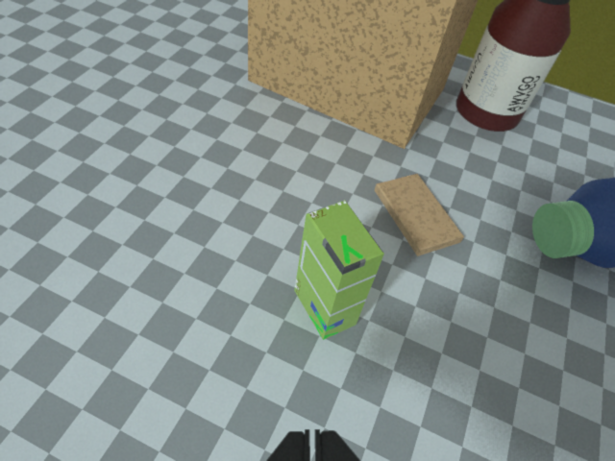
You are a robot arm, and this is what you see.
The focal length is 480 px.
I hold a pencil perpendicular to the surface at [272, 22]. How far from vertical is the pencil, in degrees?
90

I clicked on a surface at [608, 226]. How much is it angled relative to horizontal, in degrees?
47

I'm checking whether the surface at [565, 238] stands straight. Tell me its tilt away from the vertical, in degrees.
0

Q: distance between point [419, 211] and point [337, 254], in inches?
4.4

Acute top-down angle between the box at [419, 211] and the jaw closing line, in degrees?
68

